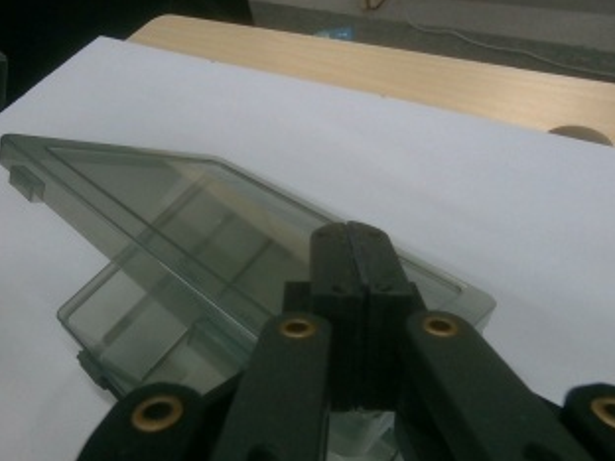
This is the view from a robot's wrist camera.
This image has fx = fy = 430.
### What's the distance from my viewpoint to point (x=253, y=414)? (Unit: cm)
About 5.2 cm.

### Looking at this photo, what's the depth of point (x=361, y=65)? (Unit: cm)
It's 43.4 cm away.

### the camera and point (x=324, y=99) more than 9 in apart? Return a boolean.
true

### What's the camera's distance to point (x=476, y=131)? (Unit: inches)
It's 12.7 in away.

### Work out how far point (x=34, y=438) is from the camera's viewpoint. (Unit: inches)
Its depth is about 9.8 in.

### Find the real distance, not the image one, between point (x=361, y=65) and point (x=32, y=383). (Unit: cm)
Just about 38.6 cm.

